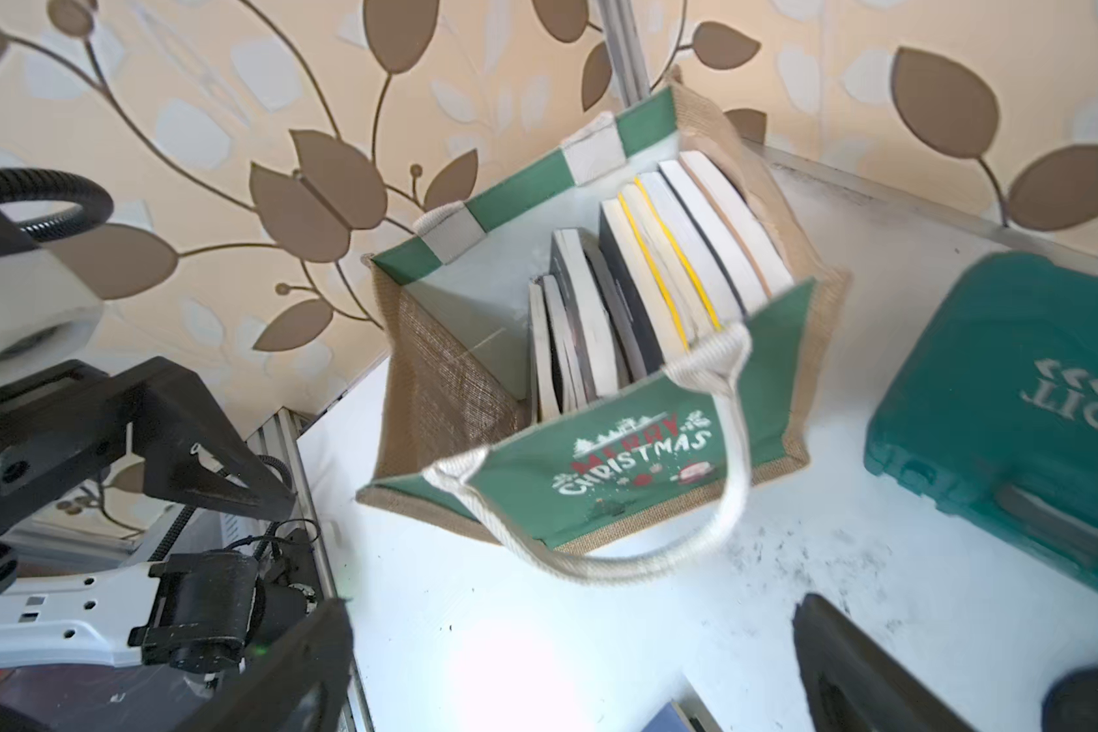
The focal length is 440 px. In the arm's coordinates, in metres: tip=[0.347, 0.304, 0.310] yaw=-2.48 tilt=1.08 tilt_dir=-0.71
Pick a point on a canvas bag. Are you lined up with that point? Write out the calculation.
Canvas bag: pixel (638, 459)
Going straight down, the gripper lands at: (707, 668)
Error right in the image ≈ -0.011 m
Error up in the image ≈ 0.101 m
Image right, in the arm's axes = (cos(yaw), sin(yaw)) = (cos(-2.48), sin(-2.48)) = (-0.789, -0.614)
Image up, in the arm's axes = (-sin(yaw), cos(yaw)) = (0.614, -0.789)
Move = error right × image right + error up × image up = -0.011 × (-0.789, -0.614) + 0.101 × (0.614, -0.789) = (0.071, -0.073) m
Goal = tip + move = (0.347, 0.304) + (0.071, -0.073) = (0.418, 0.231) m
Length of the move = √(0.071² + (-0.073)²) = 0.102 m
Lined up (within 0.02 m)? 0.102 ≥ 0.02, so no
